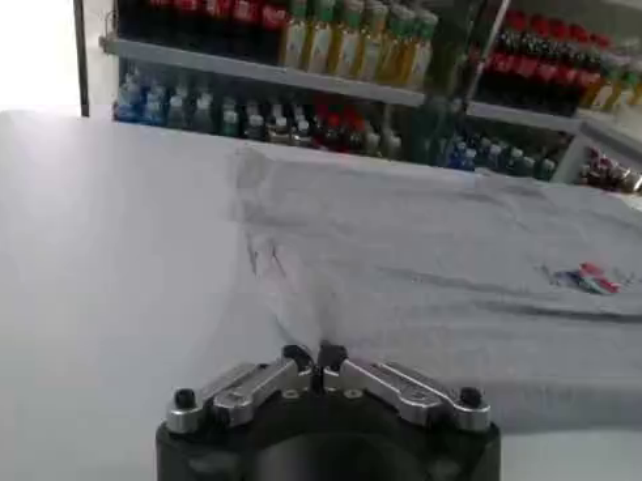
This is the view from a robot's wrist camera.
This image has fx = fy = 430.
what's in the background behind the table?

Shelves stocked with bottled drinks are behind the table.

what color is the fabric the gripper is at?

The fabric is light grey.

how much further is the spot at (544, 34) than the spot at (148, 208) from the cam

95.6 centimeters

From where the camera stands, is the cloth at (430, 282) or the spot at (574, 175) closer?

the cloth at (430, 282)

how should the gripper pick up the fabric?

Pinch an edge and lift slowly.

